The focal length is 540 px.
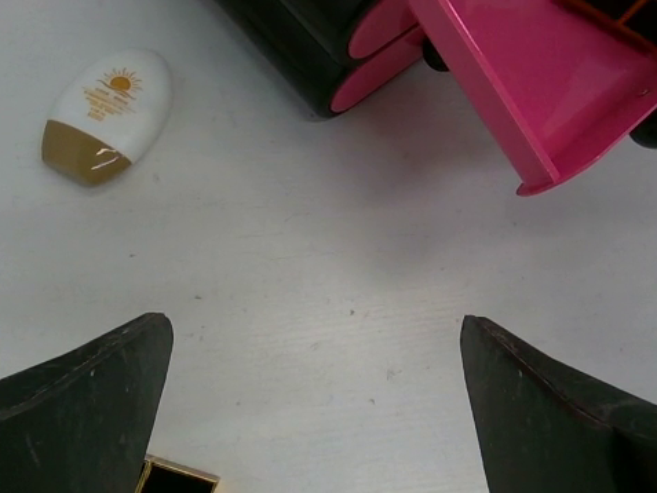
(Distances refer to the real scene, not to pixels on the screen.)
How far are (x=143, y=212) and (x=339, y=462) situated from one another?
19.2 centimetres

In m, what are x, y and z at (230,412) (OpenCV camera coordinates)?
(-0.057, 0.096, 0.310)

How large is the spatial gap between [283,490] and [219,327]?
0.101m

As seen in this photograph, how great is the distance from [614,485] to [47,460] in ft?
0.280

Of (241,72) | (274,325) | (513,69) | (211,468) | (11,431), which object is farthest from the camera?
(241,72)

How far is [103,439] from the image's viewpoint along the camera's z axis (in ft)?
0.354

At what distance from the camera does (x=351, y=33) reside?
27.8 cm

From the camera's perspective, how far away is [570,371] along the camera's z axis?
101mm

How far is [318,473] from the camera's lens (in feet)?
1.010

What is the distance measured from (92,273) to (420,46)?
25.7cm

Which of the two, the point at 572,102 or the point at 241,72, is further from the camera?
the point at 241,72

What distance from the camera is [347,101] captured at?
35.7 centimetres

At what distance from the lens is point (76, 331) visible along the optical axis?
310mm

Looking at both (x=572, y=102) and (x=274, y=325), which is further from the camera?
(x=274, y=325)

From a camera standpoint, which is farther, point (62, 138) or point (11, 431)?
point (62, 138)

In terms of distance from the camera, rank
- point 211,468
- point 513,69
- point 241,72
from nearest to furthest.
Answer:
point 513,69, point 211,468, point 241,72

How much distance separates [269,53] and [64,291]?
0.194 metres

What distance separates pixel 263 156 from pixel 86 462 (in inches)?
10.96

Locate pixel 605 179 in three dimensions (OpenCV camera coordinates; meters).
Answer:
(0.204, -0.049, 0.397)

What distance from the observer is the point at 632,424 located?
73mm

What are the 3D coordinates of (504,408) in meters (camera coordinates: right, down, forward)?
(0.037, 0.034, 0.110)

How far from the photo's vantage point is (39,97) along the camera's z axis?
349 millimetres

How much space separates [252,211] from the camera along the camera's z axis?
34.8cm
